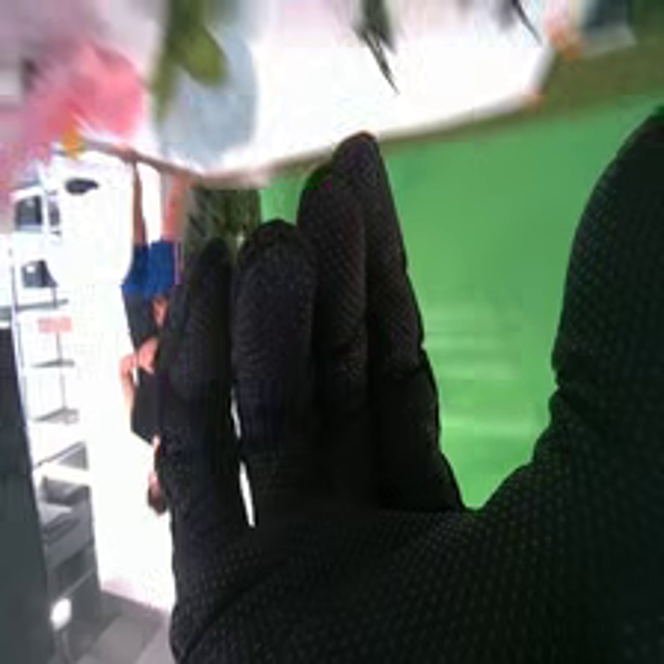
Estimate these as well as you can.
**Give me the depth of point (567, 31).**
Around 18.2 cm.

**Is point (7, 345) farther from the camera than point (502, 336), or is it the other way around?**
I'd go with point (502, 336).

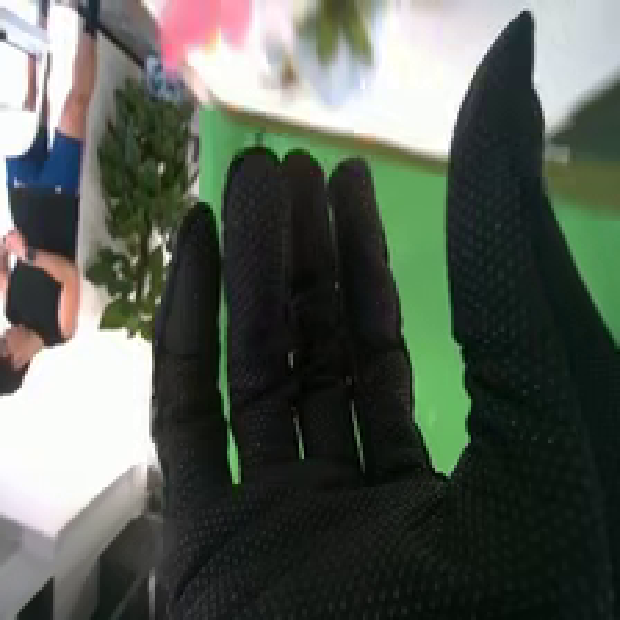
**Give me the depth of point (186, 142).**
Around 275.6 cm.

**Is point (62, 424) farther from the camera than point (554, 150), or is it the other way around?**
I'd go with point (62, 424).

